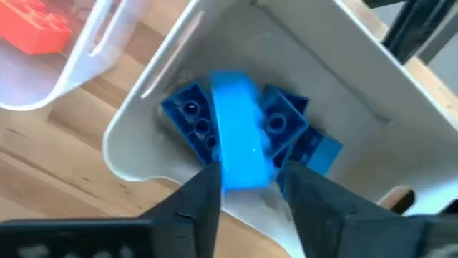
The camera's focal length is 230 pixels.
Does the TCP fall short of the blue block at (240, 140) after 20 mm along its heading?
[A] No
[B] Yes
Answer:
A
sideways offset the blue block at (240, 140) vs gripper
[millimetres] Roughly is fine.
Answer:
7 mm left.
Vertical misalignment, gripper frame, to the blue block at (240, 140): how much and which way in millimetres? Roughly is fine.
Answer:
11 mm up.
